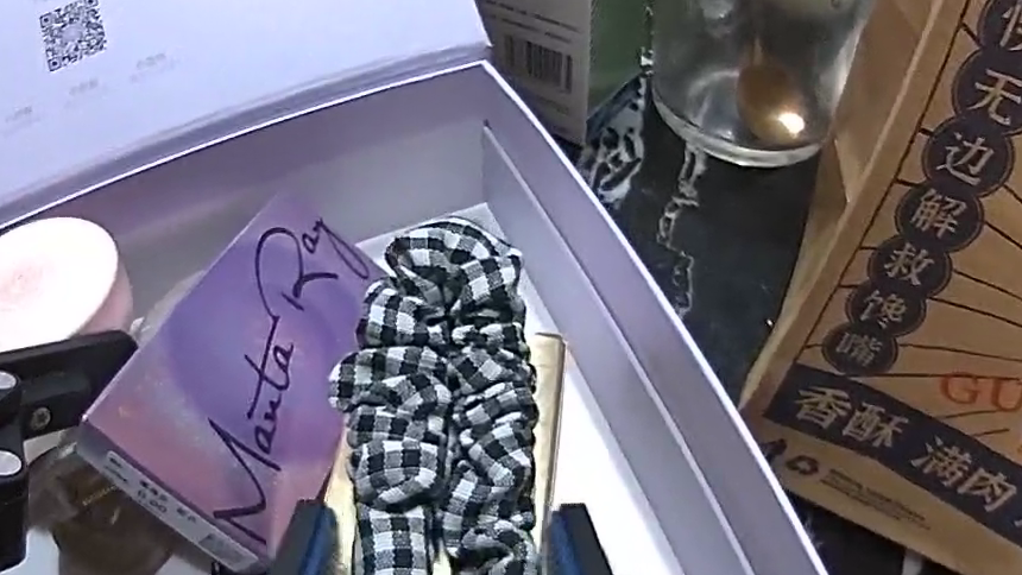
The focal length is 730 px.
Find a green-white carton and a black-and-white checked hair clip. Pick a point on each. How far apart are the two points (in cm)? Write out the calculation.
Green-white carton: at (553, 18), depth ≈ 21.9 cm
Black-and-white checked hair clip: at (441, 351), depth ≈ 13.0 cm
Difference in the image plane ≈ 11.0 cm
Depth difference = 21.9 − 13.0 = 8.9 cm
Straight-line distance = √(difference in the image plane² + depth difference²) = √(11.0² + 8.9²) = 14.1 cm
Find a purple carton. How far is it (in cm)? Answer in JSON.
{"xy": [244, 399], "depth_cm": 15.6}
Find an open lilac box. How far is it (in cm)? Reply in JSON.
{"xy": [676, 387], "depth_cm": 14.2}
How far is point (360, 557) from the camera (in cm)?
11.4
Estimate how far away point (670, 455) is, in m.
0.150
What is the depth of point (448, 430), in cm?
12.3
